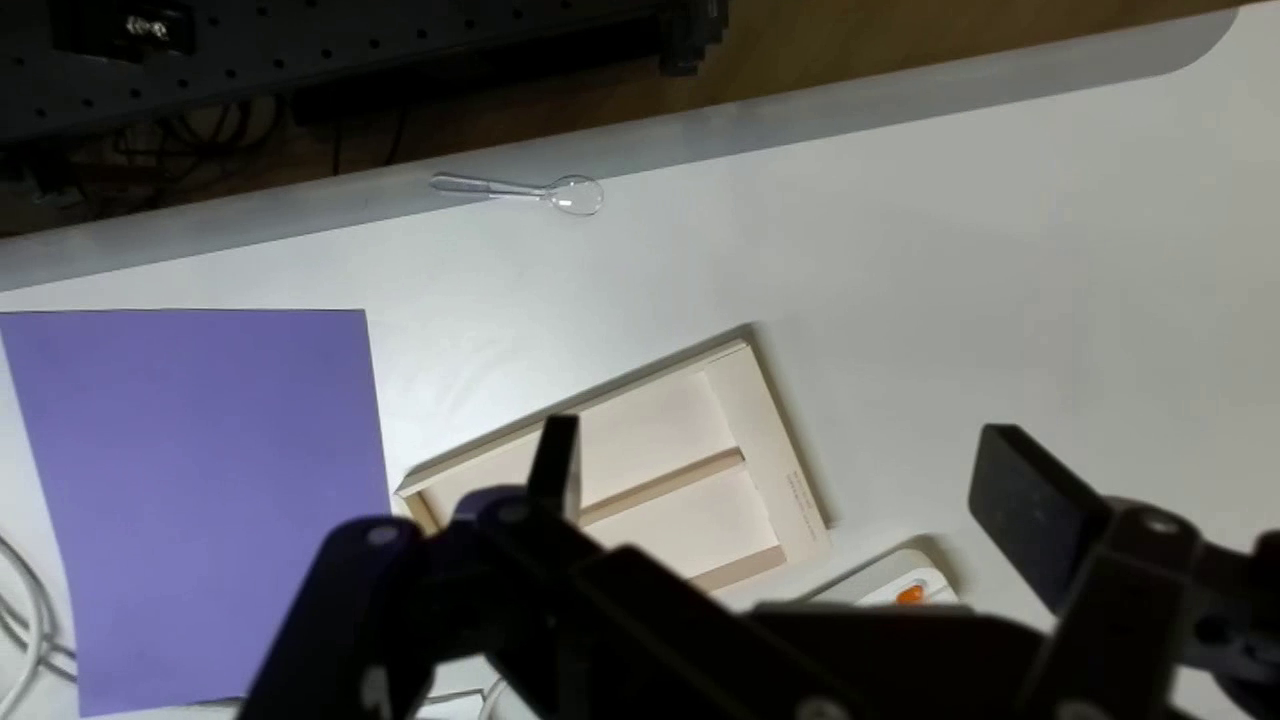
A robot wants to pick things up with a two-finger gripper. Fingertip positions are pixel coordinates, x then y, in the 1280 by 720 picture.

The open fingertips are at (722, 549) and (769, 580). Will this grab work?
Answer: No

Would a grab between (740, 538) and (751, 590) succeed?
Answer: Yes

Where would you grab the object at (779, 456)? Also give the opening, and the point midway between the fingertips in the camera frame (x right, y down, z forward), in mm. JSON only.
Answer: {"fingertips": [[728, 495], [819, 437]], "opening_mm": 84, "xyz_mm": [100, 81, 573]}

